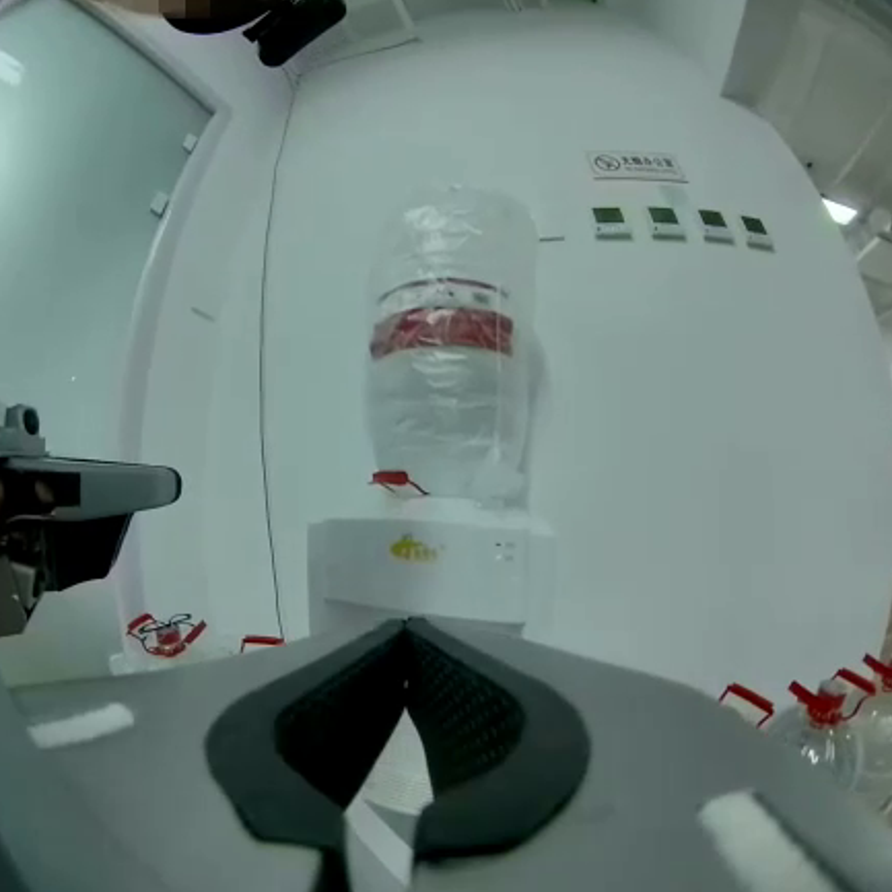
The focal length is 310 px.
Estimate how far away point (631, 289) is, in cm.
52.6
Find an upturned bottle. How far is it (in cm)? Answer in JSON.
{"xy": [452, 349], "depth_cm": 38.5}
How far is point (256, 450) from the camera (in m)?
0.806
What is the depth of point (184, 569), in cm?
79.0
